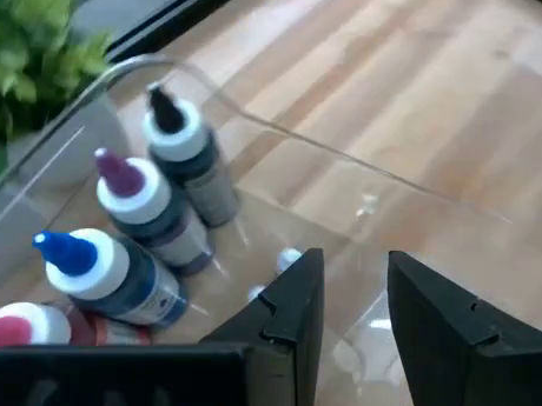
Please state whether the white cap seen at column 50, row 325 is down or up from the small bottle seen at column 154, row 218 in the image frame.
A. up
B. down
=> B
Looking at this wrist camera image, in which direction, left or right, would the small bottle have to be shifted to sit in line with the gripper?
A. left
B. right
=> B
Compared to the white cap seen at column 50, row 325, does the small bottle lie to the left or the right in this wrist-camera image?
A. right
B. left
=> A
